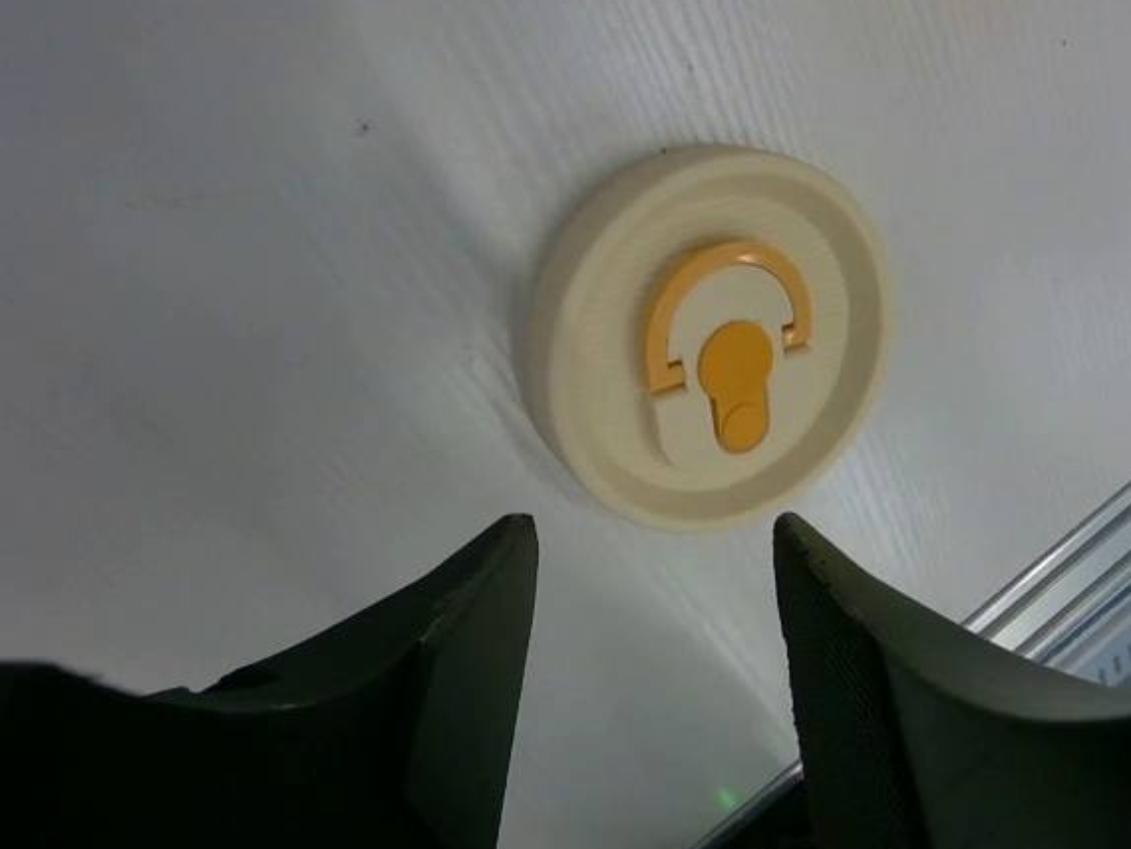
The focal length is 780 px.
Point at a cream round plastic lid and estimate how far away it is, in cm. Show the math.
Position in the image: (710, 329)
Opposite edges: (681, 530), (735, 148)
Apparent size = sqrt((735 - 681)^2 + (530 - 148)^2) = 386 px
Physical size ≈ 11.2 cm
Depth = focal length * physical size / apparent size = 780 * 11.2 / 386 = 22.6 cm
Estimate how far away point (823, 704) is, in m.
0.102
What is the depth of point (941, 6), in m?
0.232
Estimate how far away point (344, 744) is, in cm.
6.1
